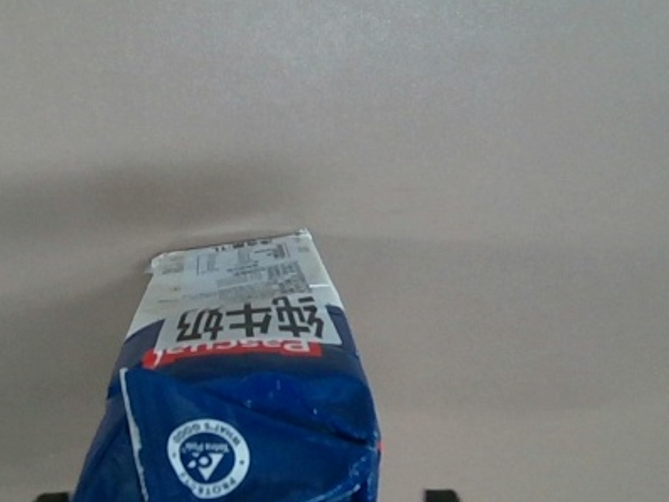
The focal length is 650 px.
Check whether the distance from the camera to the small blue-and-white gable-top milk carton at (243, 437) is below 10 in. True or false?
True
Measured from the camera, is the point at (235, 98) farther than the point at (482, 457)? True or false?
False
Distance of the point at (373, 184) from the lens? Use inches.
Approximately 12.2 in.
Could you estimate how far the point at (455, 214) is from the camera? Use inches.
12.6 in, roughly.
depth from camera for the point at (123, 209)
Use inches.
11.6 in.
